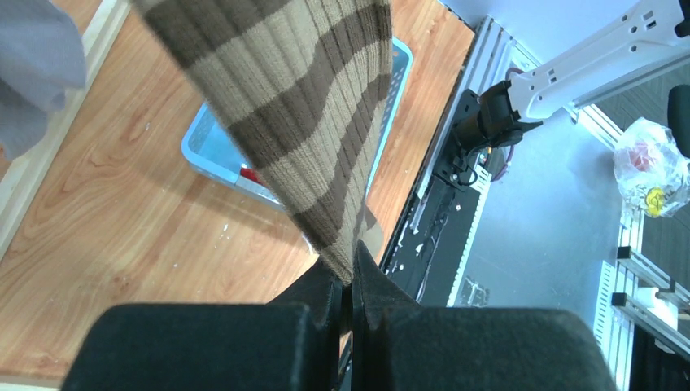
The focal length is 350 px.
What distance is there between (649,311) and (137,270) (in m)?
0.937

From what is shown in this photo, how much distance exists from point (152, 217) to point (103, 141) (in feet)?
0.336

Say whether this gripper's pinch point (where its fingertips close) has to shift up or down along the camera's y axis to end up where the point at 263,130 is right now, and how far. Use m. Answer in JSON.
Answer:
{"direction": "up", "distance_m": 0.032}

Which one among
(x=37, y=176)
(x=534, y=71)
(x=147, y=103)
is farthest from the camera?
(x=534, y=71)

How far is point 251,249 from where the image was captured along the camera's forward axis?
0.442 m

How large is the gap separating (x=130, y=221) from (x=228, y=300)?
0.465ft

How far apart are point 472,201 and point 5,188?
0.616 meters

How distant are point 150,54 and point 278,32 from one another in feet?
1.532

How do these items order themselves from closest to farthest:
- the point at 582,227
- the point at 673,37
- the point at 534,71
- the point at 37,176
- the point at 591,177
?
the point at 673,37
the point at 37,176
the point at 534,71
the point at 582,227
the point at 591,177

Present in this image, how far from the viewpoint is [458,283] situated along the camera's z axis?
56.4cm

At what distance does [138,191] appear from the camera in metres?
0.401

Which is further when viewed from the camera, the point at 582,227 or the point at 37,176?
the point at 582,227

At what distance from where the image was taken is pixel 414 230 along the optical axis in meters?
0.551

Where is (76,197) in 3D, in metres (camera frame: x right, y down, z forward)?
(-0.296, -0.002, 0.374)

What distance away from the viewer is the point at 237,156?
1.492 feet

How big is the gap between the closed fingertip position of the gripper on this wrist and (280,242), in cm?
32.5

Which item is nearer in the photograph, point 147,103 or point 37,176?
point 37,176

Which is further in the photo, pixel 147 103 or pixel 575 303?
pixel 575 303

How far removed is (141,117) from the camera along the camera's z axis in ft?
1.370

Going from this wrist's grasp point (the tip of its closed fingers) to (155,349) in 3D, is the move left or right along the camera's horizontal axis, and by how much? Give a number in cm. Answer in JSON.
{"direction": "left", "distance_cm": 1.7}

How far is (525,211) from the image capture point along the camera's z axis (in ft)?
2.188

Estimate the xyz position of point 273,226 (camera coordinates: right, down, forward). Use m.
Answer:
(-0.101, 0.035, 0.460)

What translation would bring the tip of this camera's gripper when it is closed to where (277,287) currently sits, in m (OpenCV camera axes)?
(-0.092, 0.094, 0.296)

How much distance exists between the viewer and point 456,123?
0.627 metres

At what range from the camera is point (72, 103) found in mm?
388

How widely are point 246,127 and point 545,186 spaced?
763 mm

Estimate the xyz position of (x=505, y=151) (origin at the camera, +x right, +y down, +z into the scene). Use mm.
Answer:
(299, -93, 677)
